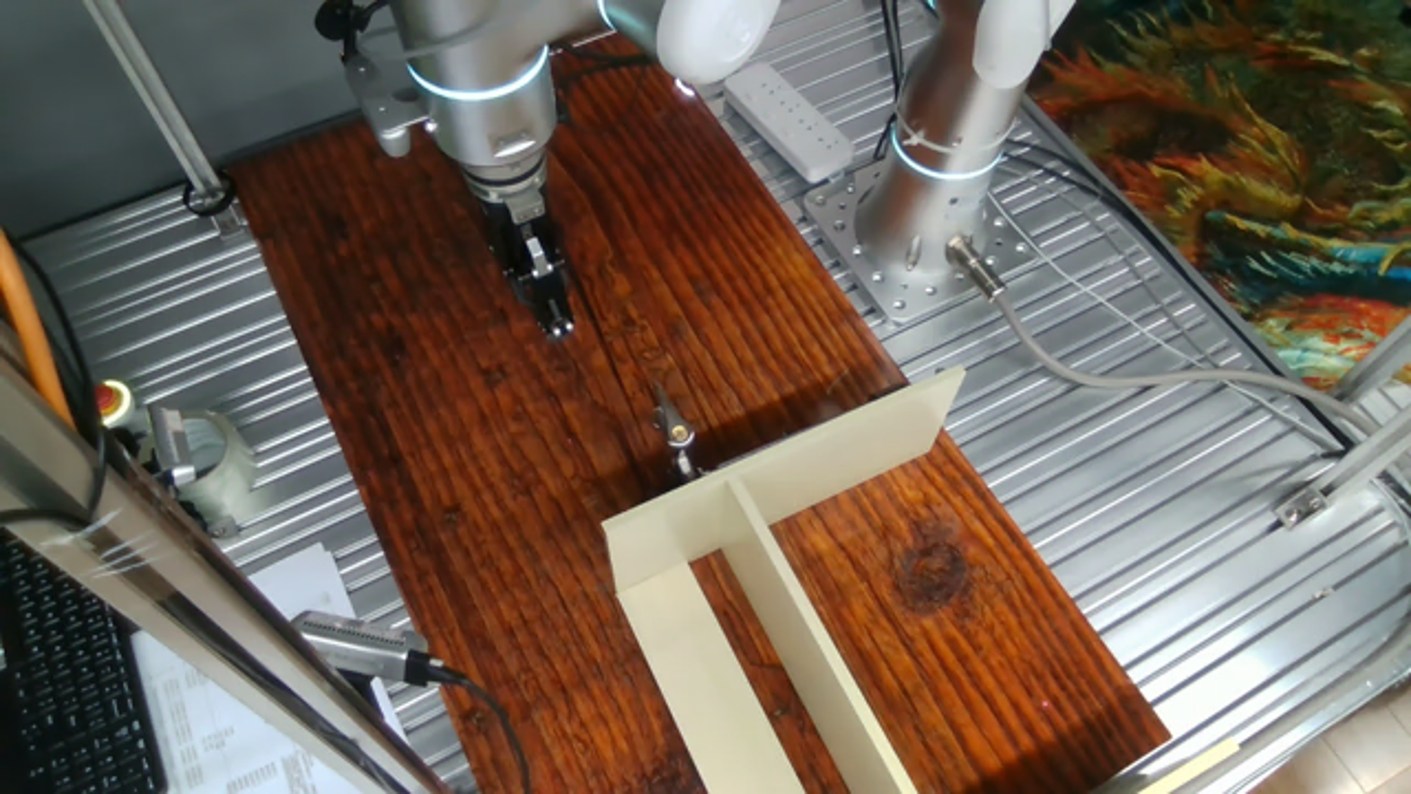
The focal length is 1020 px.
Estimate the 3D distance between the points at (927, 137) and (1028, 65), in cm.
12.5
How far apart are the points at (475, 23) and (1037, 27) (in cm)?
54.8
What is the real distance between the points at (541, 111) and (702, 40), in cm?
16.1
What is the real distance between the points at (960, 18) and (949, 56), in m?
0.051
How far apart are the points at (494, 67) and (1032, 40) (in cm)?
53.6
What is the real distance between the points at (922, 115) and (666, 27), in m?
0.488
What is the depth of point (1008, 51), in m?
0.950
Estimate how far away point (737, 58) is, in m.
0.687
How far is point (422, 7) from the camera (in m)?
0.644
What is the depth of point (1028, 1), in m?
0.900
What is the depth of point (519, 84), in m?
0.718
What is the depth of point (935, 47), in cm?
100.1
